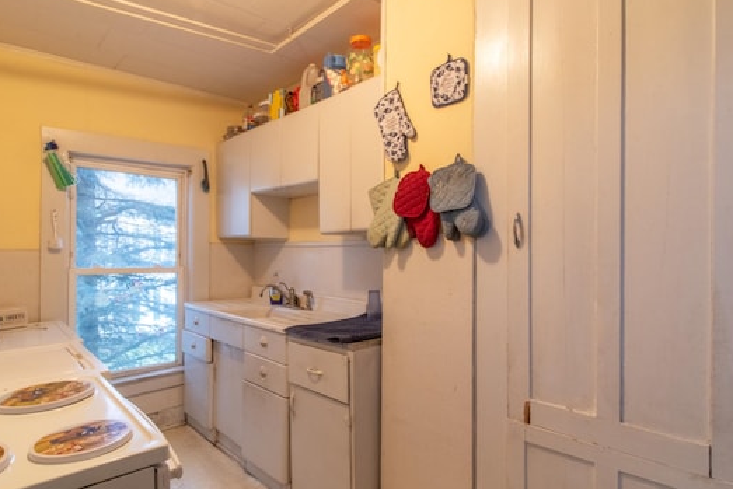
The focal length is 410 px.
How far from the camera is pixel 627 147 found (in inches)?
44.5

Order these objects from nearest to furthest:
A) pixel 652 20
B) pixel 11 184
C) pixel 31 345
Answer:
pixel 652 20, pixel 31 345, pixel 11 184

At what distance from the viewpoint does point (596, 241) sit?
1.17m

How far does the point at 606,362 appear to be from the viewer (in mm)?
1144

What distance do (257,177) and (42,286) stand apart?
153 centimetres

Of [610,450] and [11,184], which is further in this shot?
[11,184]

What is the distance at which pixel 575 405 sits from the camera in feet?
3.93

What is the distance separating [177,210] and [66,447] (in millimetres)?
2546

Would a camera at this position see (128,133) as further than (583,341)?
Yes

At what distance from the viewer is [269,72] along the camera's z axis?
2880 millimetres

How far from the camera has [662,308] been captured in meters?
1.07

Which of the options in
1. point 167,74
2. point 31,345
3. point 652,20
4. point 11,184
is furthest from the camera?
point 167,74

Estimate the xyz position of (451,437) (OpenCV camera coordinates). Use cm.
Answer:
(32, 72, 150)

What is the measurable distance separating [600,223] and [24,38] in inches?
124

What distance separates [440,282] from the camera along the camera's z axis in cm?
157

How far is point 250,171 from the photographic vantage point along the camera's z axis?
9.47 ft

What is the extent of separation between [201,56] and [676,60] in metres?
2.53

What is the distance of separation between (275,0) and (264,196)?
126 cm

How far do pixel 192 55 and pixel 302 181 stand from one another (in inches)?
44.4

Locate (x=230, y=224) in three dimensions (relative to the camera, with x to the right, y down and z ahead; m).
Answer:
(-1.05, -0.15, 3.11)

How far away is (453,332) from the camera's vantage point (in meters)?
1.51

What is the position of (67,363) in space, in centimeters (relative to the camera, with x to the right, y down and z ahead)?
(-121, 48, 159)

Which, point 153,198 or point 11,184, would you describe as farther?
point 153,198
